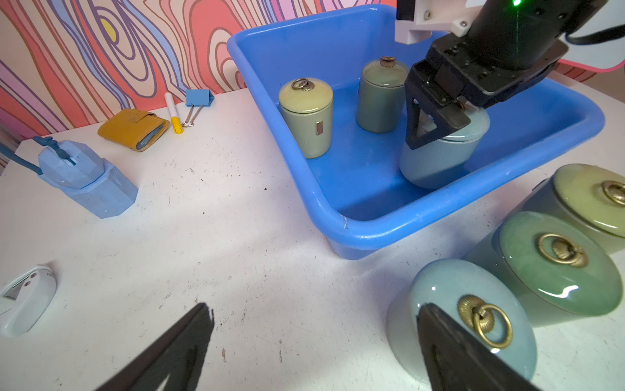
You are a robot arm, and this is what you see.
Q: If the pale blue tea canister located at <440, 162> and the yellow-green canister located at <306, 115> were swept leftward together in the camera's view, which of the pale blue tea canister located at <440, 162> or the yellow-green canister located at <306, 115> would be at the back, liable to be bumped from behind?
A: the pale blue tea canister
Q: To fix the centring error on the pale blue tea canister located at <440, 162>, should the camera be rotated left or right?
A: right
